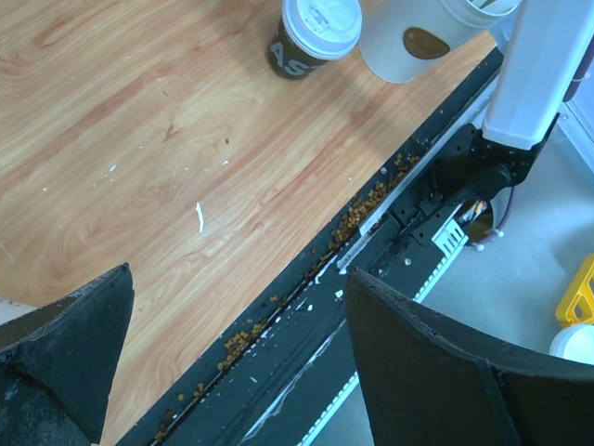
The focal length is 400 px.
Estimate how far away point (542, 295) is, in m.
0.59
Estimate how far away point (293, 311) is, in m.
0.47
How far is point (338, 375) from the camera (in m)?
0.47
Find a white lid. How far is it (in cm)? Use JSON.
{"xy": [323, 22], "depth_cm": 40.8}
